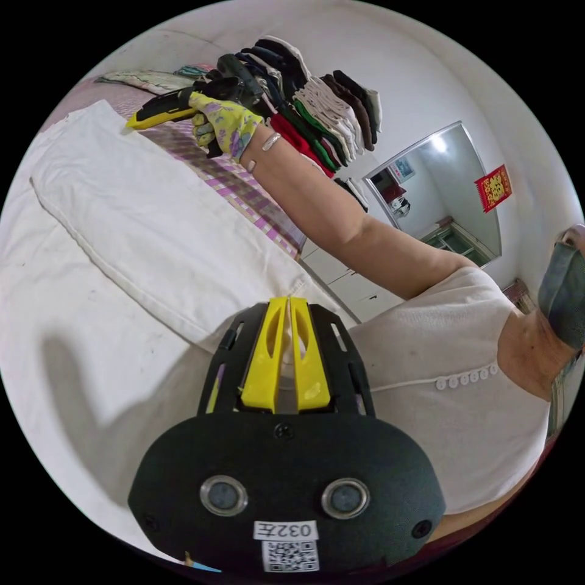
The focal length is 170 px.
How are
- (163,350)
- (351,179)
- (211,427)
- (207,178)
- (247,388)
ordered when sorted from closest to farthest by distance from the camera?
(211,427)
(247,388)
(163,350)
(207,178)
(351,179)

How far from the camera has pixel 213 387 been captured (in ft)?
0.21

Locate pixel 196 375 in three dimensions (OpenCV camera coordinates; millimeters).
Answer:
(-71, 56, 106)

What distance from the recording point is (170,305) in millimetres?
109

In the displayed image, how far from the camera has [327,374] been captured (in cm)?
7.1

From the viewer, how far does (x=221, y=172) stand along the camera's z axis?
0.25 m

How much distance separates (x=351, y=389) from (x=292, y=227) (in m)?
0.32

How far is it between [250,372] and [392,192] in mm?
3762

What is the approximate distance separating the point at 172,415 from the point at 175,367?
0.114 ft

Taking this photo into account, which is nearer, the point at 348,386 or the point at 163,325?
the point at 348,386

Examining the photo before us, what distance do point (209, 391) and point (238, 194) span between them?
0.975 ft

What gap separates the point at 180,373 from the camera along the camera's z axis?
0.10 meters

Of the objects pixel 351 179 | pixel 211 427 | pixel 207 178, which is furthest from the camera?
pixel 351 179

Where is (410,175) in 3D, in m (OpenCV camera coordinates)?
(2.161, -2.287, 2.245)

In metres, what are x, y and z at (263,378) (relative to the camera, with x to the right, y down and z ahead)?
(-0.013, 0.034, 0.069)

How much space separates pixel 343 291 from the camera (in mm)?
1844

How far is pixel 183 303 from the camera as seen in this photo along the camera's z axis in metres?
0.12

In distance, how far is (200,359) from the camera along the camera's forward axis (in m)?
0.11

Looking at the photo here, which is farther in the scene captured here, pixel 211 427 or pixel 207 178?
pixel 207 178

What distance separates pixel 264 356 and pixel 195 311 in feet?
0.26

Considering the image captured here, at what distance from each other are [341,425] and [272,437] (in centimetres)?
2.3

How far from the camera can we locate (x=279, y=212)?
0.32 metres

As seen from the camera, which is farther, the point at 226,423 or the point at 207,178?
the point at 207,178
